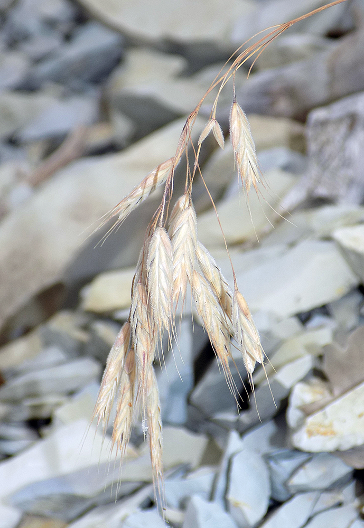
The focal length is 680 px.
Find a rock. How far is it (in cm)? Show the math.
Location: (298, 279)
Edge pixels: (244, 294), (347, 266)
Size in pixels = sqrt((347 - 244)^2 + (294 - 266)^2) = 107 px
True size ≈ 3.0 cm
Distance = focal length * true size / size in pixels = 680 * 3.0 / 107 = 19.1 cm
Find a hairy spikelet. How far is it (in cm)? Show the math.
Location: (155, 433)
Edge pixels: (150, 367), (162, 505)
Size in pixels = sqrt((162 - 150)^2 + (505 - 367)^2) = 139 px
True size ≈ 2.7 cm
Distance = focal length * true size / size in pixels = 680 * 2.7 / 139 = 13.2 cm
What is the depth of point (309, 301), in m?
0.19
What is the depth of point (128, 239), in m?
0.27
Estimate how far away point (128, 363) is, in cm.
13.6
